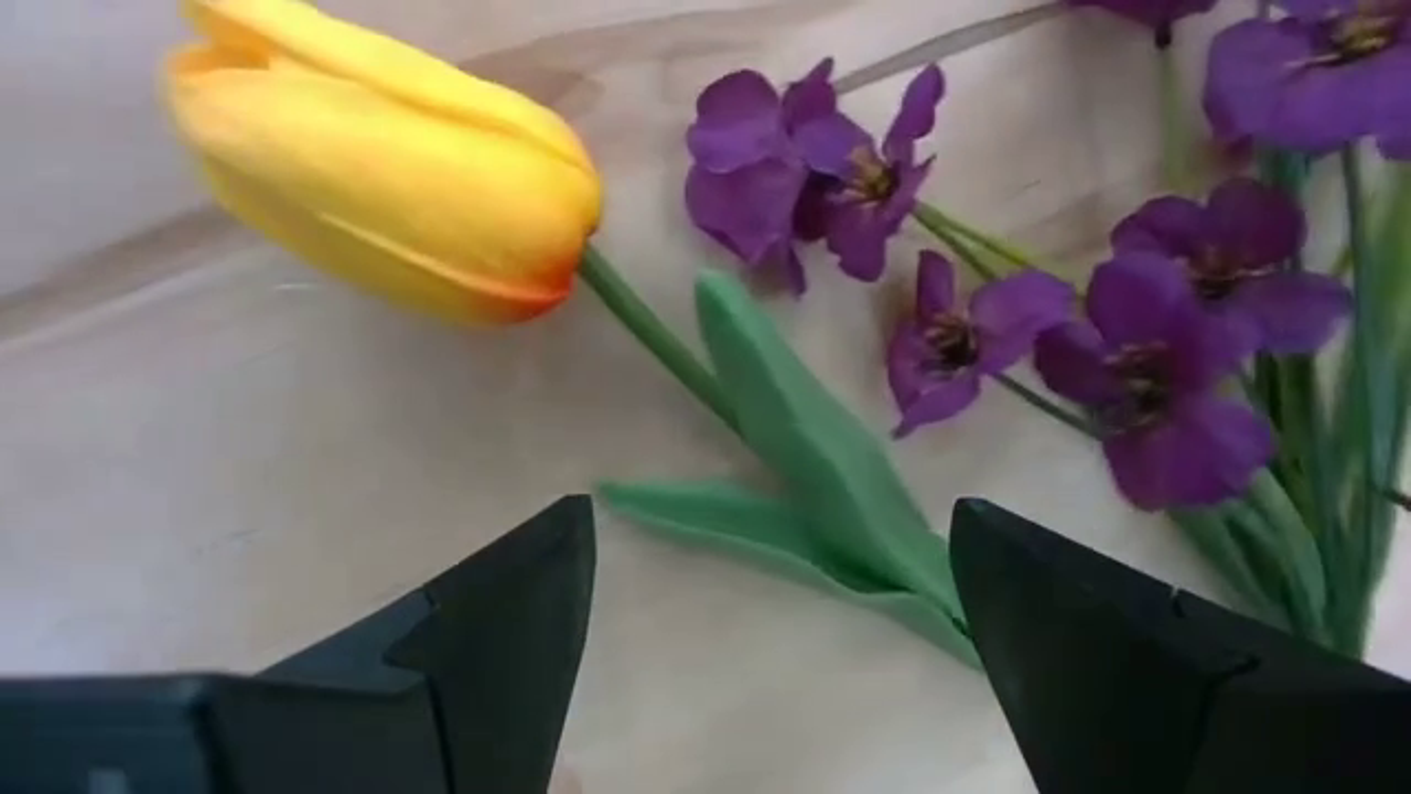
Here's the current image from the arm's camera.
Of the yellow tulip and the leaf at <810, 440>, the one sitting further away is the leaf.
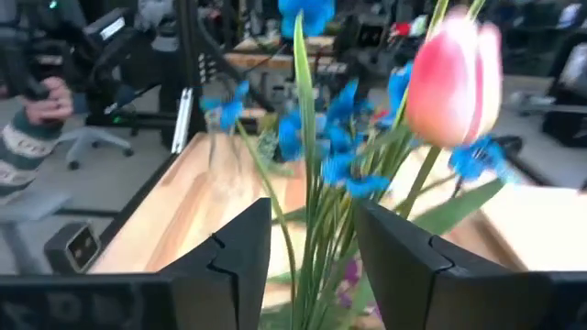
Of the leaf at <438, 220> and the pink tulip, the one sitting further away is the leaf.
